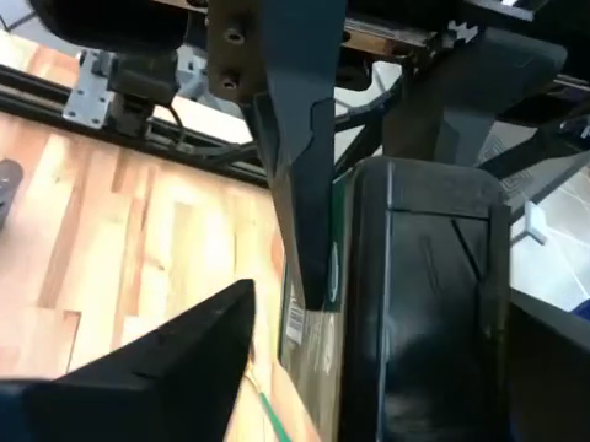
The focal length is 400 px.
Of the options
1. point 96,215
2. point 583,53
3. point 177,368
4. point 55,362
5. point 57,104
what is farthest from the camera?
point 57,104

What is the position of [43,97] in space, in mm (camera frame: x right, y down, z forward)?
(-360, -178, 605)

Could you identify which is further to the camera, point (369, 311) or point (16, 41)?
point (16, 41)

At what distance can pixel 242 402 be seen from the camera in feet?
1.562

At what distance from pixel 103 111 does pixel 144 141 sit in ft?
0.226

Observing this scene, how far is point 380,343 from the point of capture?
8.0 cm

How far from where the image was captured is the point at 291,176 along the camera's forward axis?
0.099 metres

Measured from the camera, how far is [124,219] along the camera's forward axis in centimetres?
55.8

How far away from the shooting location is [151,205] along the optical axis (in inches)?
23.32

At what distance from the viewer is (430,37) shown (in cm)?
12.2

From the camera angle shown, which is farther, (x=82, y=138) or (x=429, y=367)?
(x=82, y=138)

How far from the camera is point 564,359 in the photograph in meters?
0.066

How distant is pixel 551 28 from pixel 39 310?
496 mm

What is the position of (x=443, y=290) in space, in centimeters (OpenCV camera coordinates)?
(3.2, 1.5, 8.2)

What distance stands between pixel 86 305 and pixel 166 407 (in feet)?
1.501

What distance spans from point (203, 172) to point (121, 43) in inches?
22.05

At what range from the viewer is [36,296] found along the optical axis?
445 millimetres
